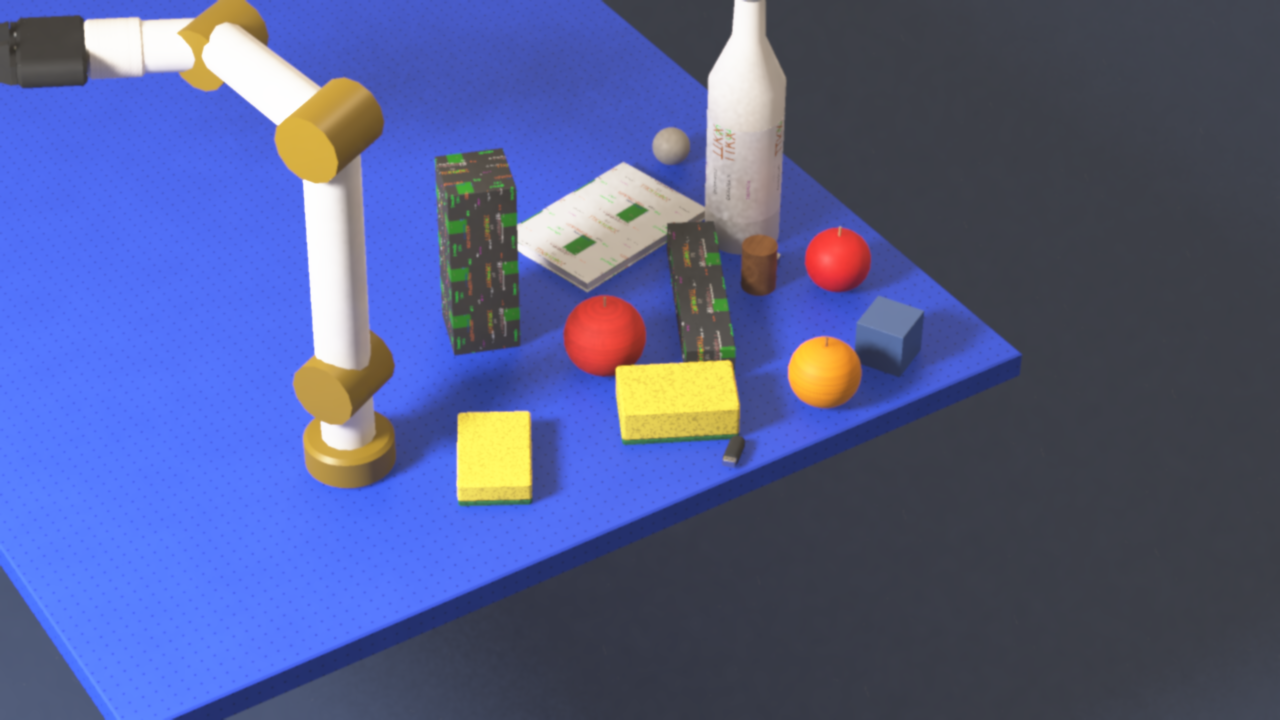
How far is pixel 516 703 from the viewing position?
3.247m

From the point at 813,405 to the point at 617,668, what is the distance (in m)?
0.753

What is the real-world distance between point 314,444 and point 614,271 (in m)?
0.410

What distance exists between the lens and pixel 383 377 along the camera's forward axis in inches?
99.41

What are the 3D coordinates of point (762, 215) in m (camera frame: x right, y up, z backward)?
(0.123, 0.145, -2.818)

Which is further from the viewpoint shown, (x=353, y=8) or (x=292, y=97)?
(x=353, y=8)

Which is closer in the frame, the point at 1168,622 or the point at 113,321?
the point at 113,321

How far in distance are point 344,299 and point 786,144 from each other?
1.780 m

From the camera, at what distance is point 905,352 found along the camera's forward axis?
105.61 inches

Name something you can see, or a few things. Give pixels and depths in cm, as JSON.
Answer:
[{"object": "block", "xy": [889, 336], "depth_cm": 266.8}, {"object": "ball", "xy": [671, 146], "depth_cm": 293.7}]

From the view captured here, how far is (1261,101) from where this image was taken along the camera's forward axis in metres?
4.234

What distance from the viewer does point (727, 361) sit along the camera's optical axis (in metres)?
2.647

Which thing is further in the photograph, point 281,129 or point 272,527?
point 272,527

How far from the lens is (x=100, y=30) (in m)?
2.581

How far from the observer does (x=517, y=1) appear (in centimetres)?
321.7

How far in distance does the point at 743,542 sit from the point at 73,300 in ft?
3.326

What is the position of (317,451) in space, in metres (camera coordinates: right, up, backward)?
(-0.293, -0.083, -2.548)

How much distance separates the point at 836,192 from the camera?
4042mm
